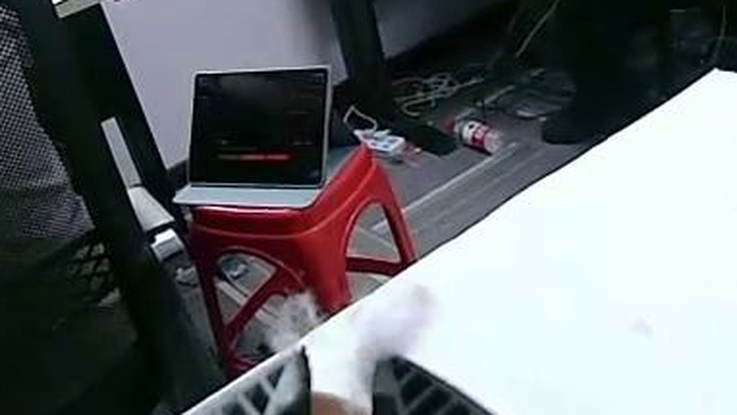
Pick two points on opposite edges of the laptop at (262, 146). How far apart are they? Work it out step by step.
Real size ≈ 21.8 cm
Edges: (262, 70), (262, 207)
Size in the image = 207 − 70 = 137 px
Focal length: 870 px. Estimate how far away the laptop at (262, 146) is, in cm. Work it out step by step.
Depth = focal length × real size / size in the image = 870 × 21.8 / 137 = 138.4 cm
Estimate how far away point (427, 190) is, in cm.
213.6
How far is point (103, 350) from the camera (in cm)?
85.3
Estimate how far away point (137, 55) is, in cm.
209.4
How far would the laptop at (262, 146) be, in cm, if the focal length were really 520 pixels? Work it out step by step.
Depth = focal length × real size / size in the image = 520 × 21.8 / 137 = 82.7 cm
